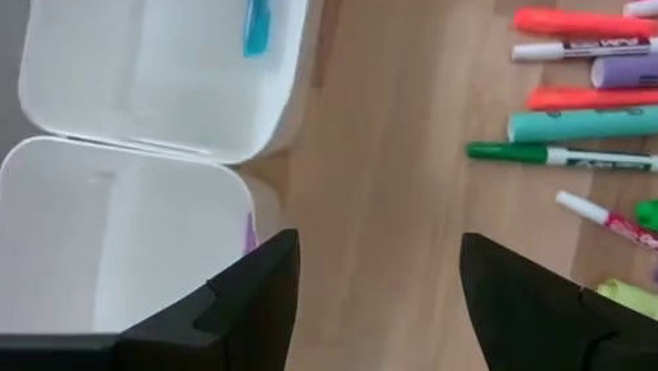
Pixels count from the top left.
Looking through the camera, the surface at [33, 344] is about 4 cm away.
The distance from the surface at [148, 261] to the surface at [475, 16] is 27 cm.
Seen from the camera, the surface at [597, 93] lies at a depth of 24 cm.
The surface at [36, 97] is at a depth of 22 cm.
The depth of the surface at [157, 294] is 29 cm.
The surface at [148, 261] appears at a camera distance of 29 cm.
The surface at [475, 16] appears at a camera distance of 26 cm.
